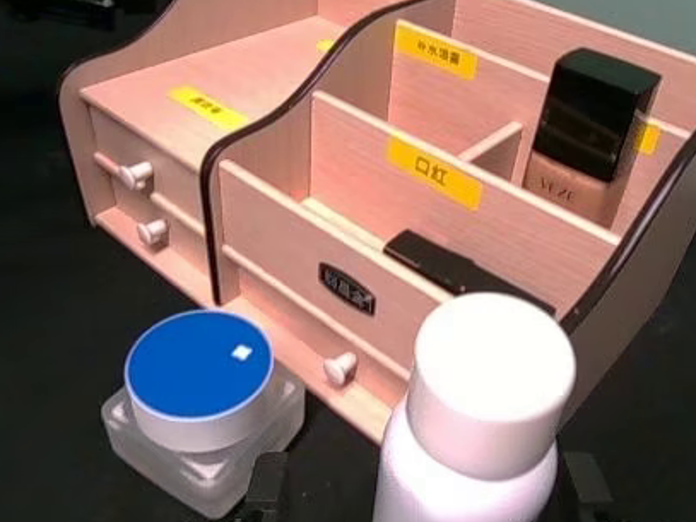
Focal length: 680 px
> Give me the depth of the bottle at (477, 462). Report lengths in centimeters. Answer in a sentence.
Seen from the camera, the bottle at (477, 462) lies at a depth of 13.9 cm.
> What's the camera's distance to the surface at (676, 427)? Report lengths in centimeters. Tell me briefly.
The depth of the surface at (676, 427) is 30.5 cm.
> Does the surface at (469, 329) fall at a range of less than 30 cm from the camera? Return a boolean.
True
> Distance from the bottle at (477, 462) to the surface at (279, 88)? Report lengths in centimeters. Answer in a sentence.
Measured point to point, the surface at (279, 88) and the bottle at (477, 462) are 27.3 cm apart.
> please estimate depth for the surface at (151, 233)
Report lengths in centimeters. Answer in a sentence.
Measured from the camera, the surface at (151, 233) is 36.1 cm away.
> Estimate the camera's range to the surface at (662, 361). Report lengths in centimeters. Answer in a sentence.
Along the camera's viewing axis, the surface at (662, 361) is 33.6 cm out.
